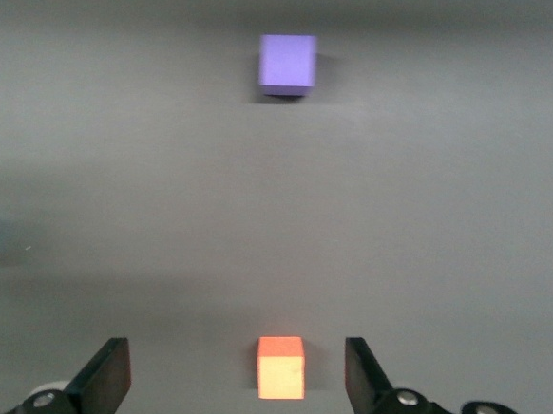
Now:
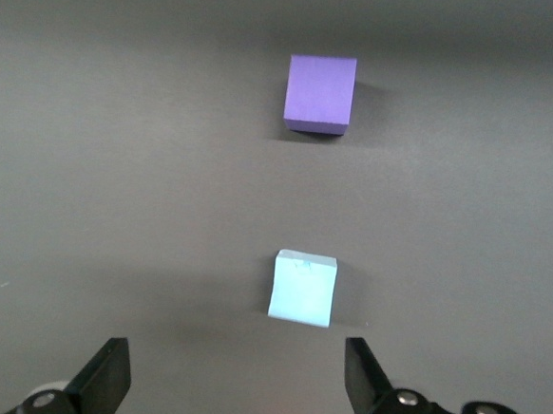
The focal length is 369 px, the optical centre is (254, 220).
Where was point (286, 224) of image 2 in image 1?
[267, 171]
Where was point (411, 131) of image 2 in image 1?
[358, 89]
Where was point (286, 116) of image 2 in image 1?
[260, 82]
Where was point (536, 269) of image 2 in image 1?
[454, 187]
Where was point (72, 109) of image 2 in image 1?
[73, 89]
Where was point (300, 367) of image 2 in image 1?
[288, 284]
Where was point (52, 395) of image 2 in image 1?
on the gripper
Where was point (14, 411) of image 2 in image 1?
on the gripper
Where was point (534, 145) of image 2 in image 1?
[446, 94]
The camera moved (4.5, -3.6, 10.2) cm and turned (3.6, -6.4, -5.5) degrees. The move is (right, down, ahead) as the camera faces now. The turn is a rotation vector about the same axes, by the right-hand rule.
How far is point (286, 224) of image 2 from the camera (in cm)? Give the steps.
Same point in image 1: (267, 171)
Lens distortion: small
Corrected for the turn = (267, 171) rotated by (-3.6, 6.4, 5.5) degrees = (312, 197)
Disparity in y = 197 − 224 = -27 px
Pixels from centre = 197 − 220 = -23 px
Depth = (focal length × move down − pixels from centre × move ahead) ÷ disparity = (369 × (-3.6) − (-23) × 10.2) ÷ (-27) = (-1328.4 − (-234.6)) ÷ (-27) = -1093.8 ÷ (-27) = 40.5 cm
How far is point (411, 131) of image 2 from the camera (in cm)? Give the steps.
Same point in image 1: (358, 89)
Lens distortion: small
Corrected for the turn = (358, 89) rotated by (-3.6, 6.4, 5.5) degrees = (413, 123)
Disparity in y = 123 − 131 = -8 px, too small to triangulate
Estimated depth ≈ 38.6 cm
